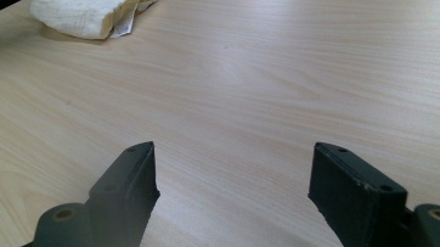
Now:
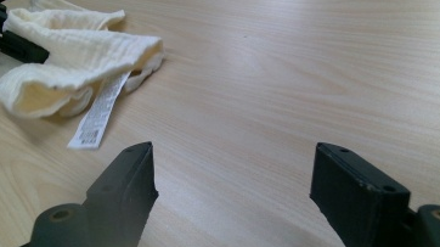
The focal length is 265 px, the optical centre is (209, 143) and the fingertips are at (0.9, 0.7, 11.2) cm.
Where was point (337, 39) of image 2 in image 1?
[311, 49]
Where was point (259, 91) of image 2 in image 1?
[238, 99]
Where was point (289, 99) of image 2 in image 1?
[267, 105]
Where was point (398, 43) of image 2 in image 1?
[369, 52]
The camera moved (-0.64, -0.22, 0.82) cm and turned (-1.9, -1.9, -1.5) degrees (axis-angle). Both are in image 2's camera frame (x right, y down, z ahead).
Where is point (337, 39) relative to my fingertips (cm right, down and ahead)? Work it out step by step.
Match in image 1: (311, 49)
Lens distortion: small
With the camera's turn undone = (311, 49) rotated by (1.9, 1.9, 1.5) degrees = (325, 41)
Disparity in x = 325 − 337 = -12 px
Pixels from centre = 325 − 209 = 116 px
Depth = (focal length × move right − pixels from centre × move ahead) / disparity = (265 × (-0.64) − 116 × 0.82) / (-12) = (-169.6 − 95.12) / (-12) = -264.72 / (-12) = 22.1 cm
Right of the camera = (x − centre x) × depth / focal length = (337 − 209) × 22.1 / 265 = 10.7 cm
Down from the camera = (y − centre y) × depth / focal length = (39 − 143) × 22.1 / 265 = -8.7 cm
From the fingertips = (right, down, depth) − fingertips = (10.7, -8.7, 22.1) − (0.9, 0.7, 11.2) = (9.8, -9.4, 10.9) cm
Between the fingers? no
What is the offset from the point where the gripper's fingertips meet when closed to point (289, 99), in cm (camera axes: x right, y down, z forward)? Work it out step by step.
Match in image 1: (267, 105)
Lens distortion: small, but the shift is too small to rely on once the turn is undone
Depth ≈ 18.7 cm
Right of the camera = (x − centre x) × depth / focal length = (289 − 209) × 18.7 / 265 = 5.6 cm
Down from the camera = (y − centre y) × depth / focal length = (99 − 143) × 18.7 / 265 = -3.1 cm
From the fingertips = (right, down, depth) − fingertips = (5.6, -3.1, 18.7) − (0.9, 0.7, 11.2) = (4.7, -3.8, 7.5) cm
Between the fingers? no
